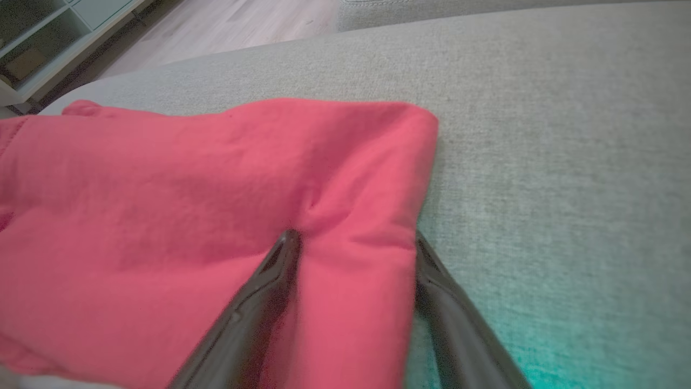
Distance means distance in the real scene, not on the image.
The distance of the point at (319, 26) from the point at (297, 19) is about 7 inches.
Between the point at (319, 26) and the point at (188, 26), the one closer to the camera is the point at (319, 26).
In this photo, of the point at (76, 19) and the point at (283, 27), the one closer to the camera is the point at (283, 27).
Looking at the point at (297, 19) and the point at (112, 15), the one further back is the point at (112, 15).
